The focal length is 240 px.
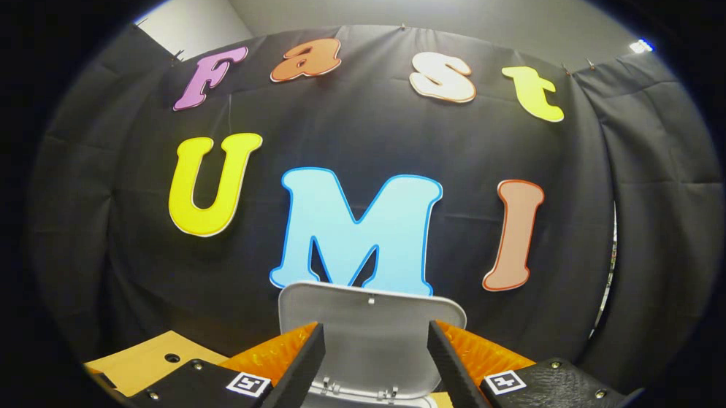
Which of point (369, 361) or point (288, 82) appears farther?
point (288, 82)

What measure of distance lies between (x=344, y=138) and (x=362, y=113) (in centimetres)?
8.4

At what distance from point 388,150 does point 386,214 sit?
15.6cm

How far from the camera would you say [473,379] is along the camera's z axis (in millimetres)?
61

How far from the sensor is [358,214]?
0.45m

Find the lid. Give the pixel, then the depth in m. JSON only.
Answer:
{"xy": [373, 353], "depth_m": 0.194}

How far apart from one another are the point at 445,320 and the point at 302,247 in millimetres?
338

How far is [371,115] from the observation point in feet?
1.64

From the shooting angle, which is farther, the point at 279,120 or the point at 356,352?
the point at 279,120

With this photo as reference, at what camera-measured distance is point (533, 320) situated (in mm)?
435

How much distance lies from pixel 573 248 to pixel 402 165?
52.8cm

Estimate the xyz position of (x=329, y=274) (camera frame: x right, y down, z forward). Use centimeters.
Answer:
(-6.7, 15.6, 43.8)

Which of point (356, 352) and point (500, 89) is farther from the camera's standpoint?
point (500, 89)

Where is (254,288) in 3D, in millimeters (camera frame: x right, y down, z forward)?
(-255, 215, 464)

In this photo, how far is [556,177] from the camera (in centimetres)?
45.2

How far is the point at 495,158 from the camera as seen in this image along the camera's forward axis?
463 mm

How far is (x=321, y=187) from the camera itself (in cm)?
46.7

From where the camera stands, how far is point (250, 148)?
49.9 cm
